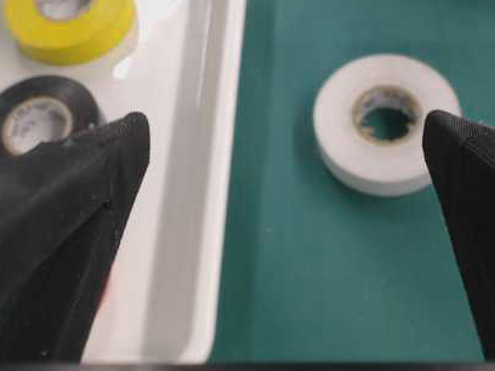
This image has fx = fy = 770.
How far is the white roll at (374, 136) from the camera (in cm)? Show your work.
True size ≈ 7.8 cm
Endpoints: (352, 187), (409, 58)
Size in pixels = √((409 − 352)² + (187 − 58)²) = 141 px
Distance = focal length × true size / size in pixels = 770 × 7.8 / 141 = 42.6 cm
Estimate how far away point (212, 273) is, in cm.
34.5
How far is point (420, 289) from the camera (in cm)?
37.3
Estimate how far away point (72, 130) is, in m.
0.408
